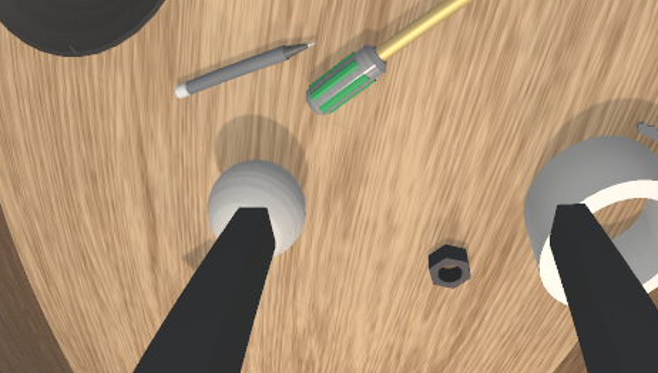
Q1. What depth does the camera see the ball at (259, 192) at in cm?
A1. 23.8 cm

Q2. What depth does the camera see the screwdriver at (375, 59) at in cm?
A2. 21.6 cm

Q3. What depth does the camera see the spot at (308, 312) at in cm?
A3. 35.2 cm

Q4. What depth does the camera see the pen at (239, 69) at in cm?
A4. 23.8 cm

Q5. What depth does the camera see the nut at (449, 274) at in cm?
A5. 30.1 cm

Q6. What depth does the camera see the spot at (296, 138) at in cm?
A6. 26.6 cm

Q7. Is the spot at (503, 86) in excess of 46 cm from the lens? (yes/no)
A7. no

